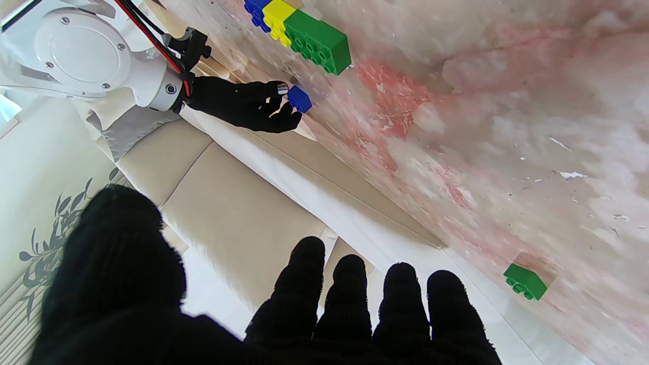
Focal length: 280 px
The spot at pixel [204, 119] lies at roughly 69.8 centimeters from the camera.
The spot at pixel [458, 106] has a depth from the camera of 19.6 centimeters.
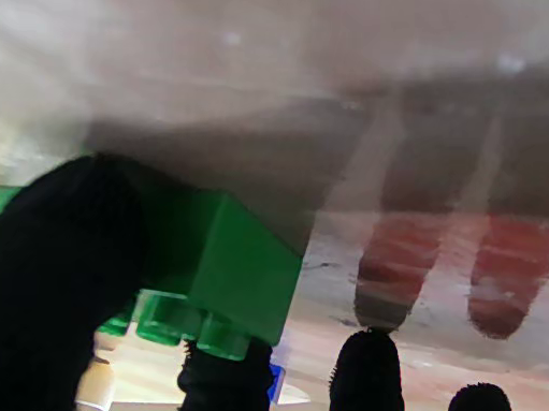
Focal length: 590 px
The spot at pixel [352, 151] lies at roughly 8.1 centimeters from the camera.
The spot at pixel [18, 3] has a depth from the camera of 7.2 centimeters.
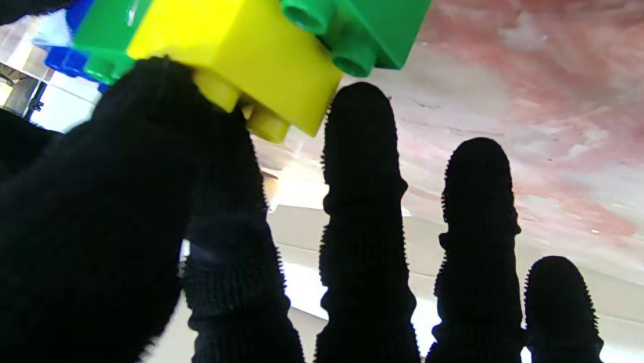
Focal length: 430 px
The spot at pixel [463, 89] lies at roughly 14.7 centimeters from the camera.
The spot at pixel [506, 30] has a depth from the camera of 10.6 centimeters.
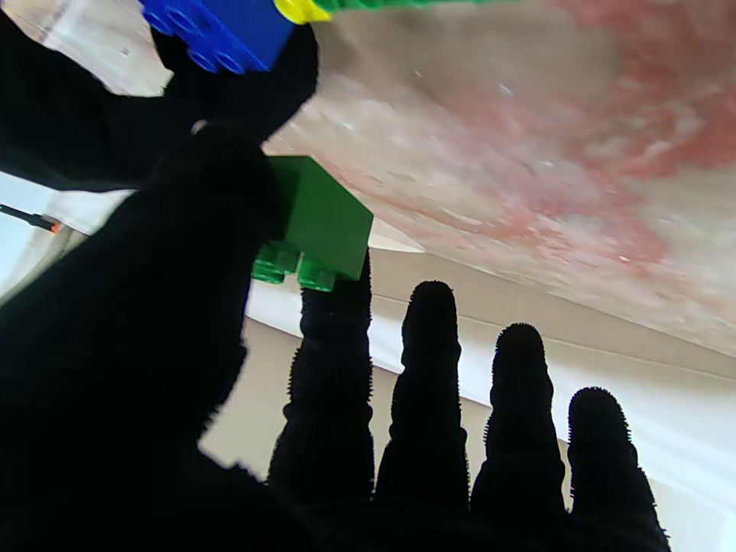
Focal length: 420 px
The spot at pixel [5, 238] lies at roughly 203.6 centimeters from the camera.
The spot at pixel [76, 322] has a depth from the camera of 5.7 centimeters.
